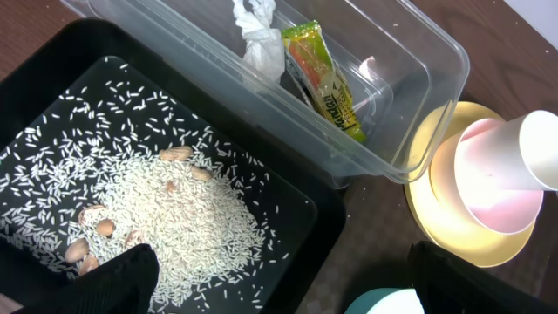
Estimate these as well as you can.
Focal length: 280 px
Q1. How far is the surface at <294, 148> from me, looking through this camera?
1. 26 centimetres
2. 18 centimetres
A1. 1

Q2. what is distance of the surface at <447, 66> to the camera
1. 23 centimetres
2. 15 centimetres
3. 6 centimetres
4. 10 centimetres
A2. 1

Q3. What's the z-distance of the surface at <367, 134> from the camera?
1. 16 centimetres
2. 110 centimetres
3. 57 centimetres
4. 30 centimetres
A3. 4

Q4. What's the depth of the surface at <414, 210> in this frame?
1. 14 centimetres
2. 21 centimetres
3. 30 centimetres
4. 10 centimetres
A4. 3

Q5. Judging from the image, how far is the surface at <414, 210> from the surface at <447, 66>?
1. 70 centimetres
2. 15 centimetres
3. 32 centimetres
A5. 2

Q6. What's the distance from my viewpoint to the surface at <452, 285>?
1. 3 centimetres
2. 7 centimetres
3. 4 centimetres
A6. 2

